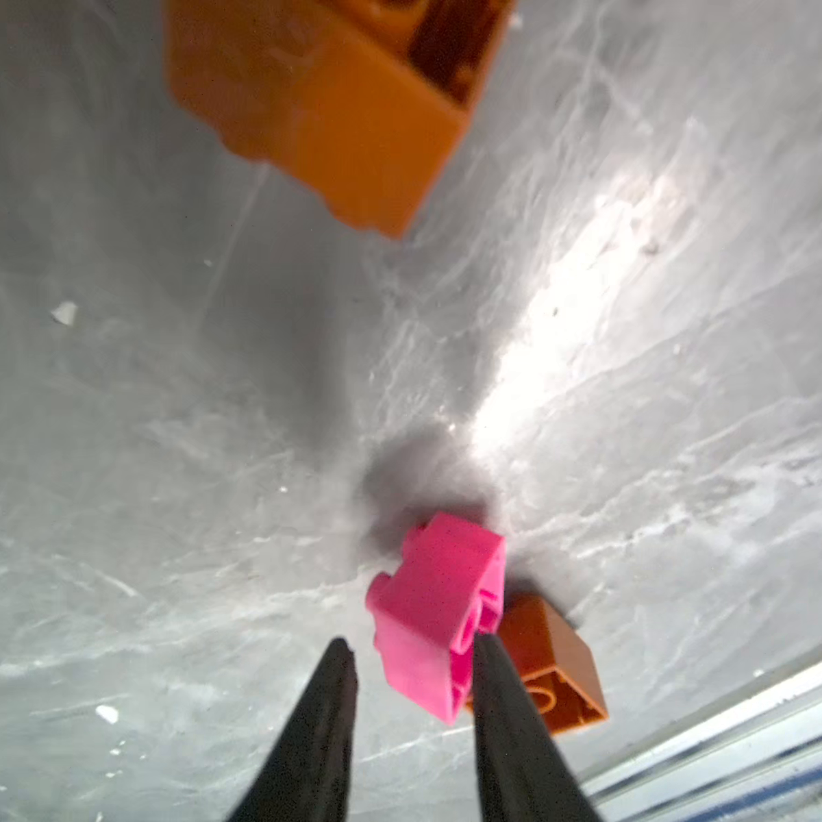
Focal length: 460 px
How much space is there between your fingertips and the brown-orange lego at <551, 655>? Give it in centimetres. Format: JSON Answer: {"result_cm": 4.3}
